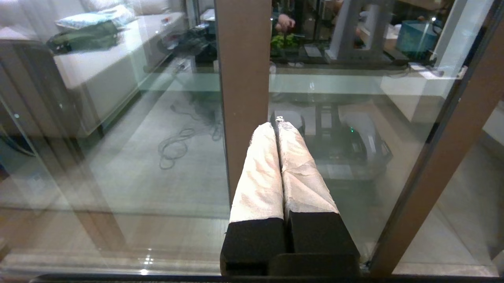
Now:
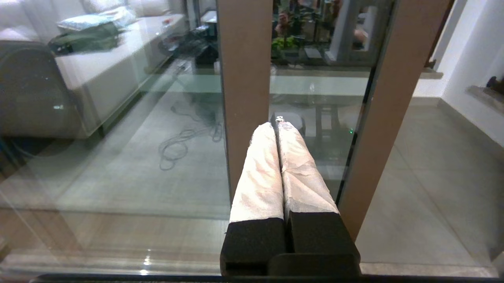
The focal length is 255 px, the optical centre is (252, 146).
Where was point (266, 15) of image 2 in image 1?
[265, 13]
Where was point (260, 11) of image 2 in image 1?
[259, 9]
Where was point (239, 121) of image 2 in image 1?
[239, 120]
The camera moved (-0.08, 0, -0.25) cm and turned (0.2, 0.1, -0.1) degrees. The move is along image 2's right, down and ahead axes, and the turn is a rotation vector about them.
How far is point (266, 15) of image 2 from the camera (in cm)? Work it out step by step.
In image 1: (265, 13)
Lens distortion: small
Without the rotation = (265, 13) rotated by (-0.2, -0.1, 0.1) degrees = (265, 14)
Shift in x = 265 − 266 = -1 px, too small to triangulate
Depth by eye ≈ 34.3 cm
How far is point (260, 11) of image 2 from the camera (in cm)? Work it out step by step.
In image 1: (259, 9)
Lens distortion: small
Without the rotation = (259, 9) rotated by (-0.2, -0.1, 0.1) degrees = (259, 10)
Shift in x = 259 − 260 = -1 px, too small to triangulate
Depth by eye ≈ 33.9 cm
